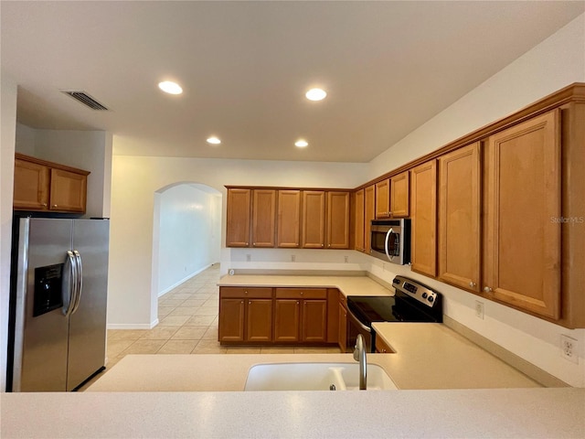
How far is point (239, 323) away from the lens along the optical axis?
3.53 metres

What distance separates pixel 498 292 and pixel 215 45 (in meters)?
2.02

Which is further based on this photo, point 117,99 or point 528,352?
point 117,99

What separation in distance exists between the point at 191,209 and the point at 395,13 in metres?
7.54

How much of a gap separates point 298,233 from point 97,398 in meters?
3.09

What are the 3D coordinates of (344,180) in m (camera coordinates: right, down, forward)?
(0.87, -0.65, 4.34)

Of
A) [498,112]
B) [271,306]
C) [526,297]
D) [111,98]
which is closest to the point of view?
[526,297]

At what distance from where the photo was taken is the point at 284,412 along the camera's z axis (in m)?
0.94

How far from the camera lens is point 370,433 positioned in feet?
2.76

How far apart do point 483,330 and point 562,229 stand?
43.9 inches

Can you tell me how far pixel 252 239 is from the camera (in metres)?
3.89

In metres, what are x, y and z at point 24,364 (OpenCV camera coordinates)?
(-2.11, 1.14, 2.03)

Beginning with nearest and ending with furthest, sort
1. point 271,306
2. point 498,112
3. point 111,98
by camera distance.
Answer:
point 498,112
point 111,98
point 271,306

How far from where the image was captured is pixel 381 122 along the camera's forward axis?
2568 mm

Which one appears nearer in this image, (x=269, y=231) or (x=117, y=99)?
(x=117, y=99)

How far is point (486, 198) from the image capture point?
140 centimetres

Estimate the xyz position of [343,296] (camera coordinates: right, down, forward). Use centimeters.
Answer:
(66, 101, 338)

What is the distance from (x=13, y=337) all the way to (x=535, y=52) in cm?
402

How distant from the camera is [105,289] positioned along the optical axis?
9.59ft

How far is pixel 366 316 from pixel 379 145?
7.14 feet

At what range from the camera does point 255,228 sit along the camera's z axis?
12.8 ft

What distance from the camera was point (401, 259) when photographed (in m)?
2.35

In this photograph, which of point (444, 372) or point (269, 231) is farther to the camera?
point (269, 231)
